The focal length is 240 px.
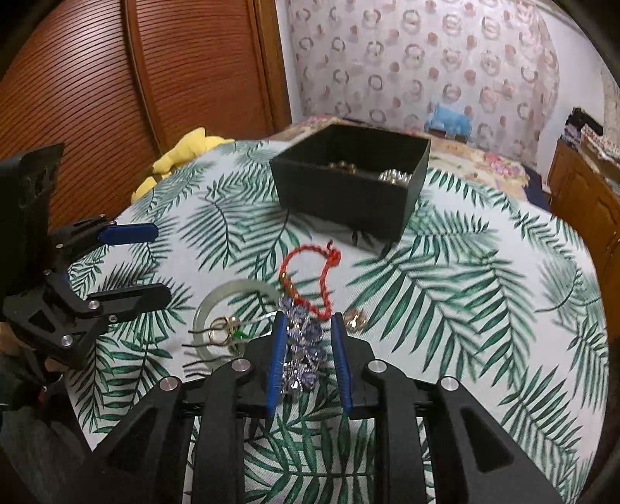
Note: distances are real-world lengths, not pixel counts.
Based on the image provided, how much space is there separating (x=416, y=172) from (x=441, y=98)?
6.357 ft

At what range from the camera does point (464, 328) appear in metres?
0.134

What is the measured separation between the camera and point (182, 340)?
6.08 inches

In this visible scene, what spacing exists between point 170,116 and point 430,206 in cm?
102.7

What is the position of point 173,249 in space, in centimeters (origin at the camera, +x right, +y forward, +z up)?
(-14.5, 22.7, 1.3)

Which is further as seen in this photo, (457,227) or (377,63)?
(377,63)

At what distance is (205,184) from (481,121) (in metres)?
2.022

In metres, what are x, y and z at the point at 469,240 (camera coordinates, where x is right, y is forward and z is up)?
(0.149, 0.185, 0.019)

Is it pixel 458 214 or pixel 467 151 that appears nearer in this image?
pixel 458 214

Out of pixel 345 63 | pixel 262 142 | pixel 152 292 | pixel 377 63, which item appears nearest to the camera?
pixel 152 292

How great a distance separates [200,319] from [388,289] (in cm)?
14.2

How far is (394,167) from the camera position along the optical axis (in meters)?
0.260

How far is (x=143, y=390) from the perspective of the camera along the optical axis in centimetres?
12.6

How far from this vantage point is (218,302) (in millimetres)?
175

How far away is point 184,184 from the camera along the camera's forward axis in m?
0.339

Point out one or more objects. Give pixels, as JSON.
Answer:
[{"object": "crystal chain", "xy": [304, 349]}]

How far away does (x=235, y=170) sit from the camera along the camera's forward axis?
1.106 ft

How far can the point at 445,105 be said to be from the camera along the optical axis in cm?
135.8
